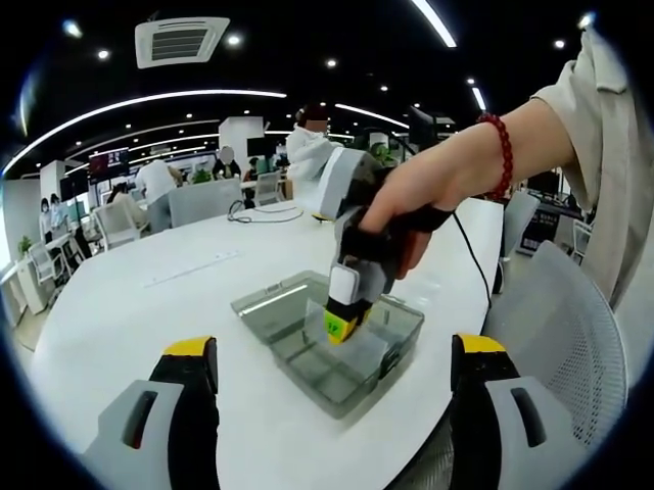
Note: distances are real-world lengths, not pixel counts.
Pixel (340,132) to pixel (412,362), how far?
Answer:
5.45 metres
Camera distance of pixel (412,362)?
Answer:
0.22 metres
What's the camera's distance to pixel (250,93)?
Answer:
3.48 metres
